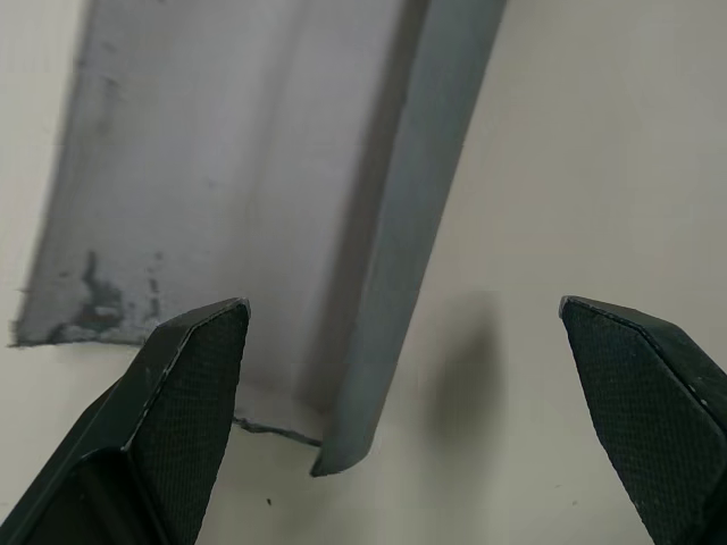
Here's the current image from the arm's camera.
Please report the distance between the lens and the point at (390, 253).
103 millimeters
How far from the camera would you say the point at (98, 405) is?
63 millimeters
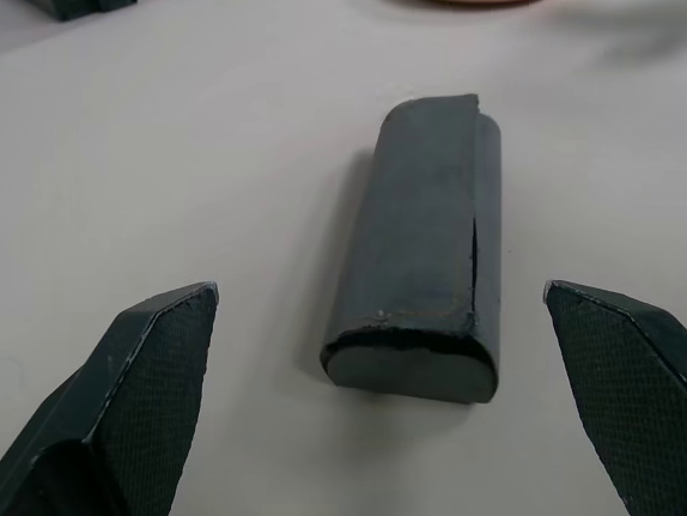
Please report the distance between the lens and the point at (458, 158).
202 millimeters
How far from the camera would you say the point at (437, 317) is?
141 millimeters
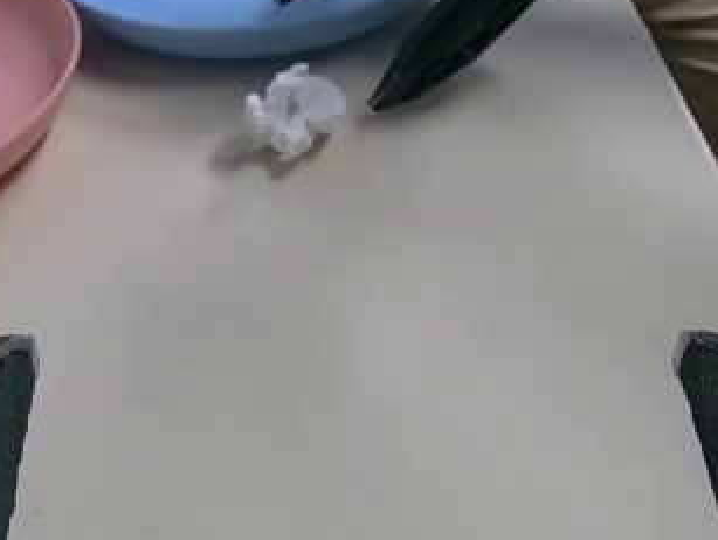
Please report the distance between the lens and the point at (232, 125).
348 millimeters
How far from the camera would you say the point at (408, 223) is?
307 millimeters
